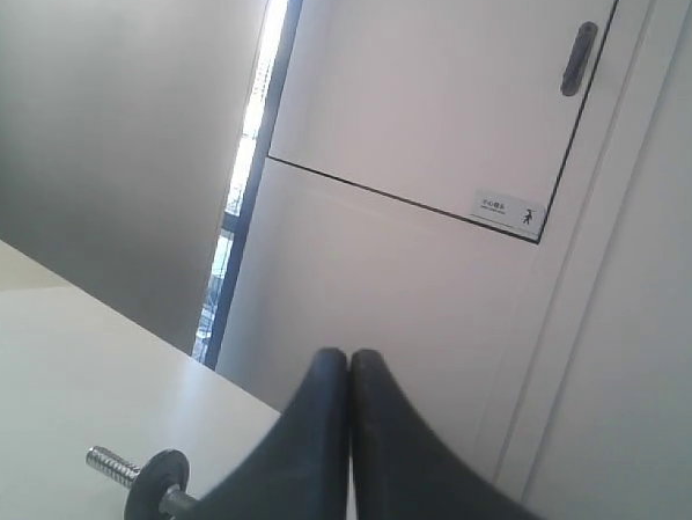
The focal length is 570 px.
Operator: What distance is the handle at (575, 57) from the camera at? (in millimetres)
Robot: 1026
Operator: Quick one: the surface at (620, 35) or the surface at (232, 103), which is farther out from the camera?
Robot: surface at (232, 103)
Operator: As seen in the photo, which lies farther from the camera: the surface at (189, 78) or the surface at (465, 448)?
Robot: surface at (189, 78)
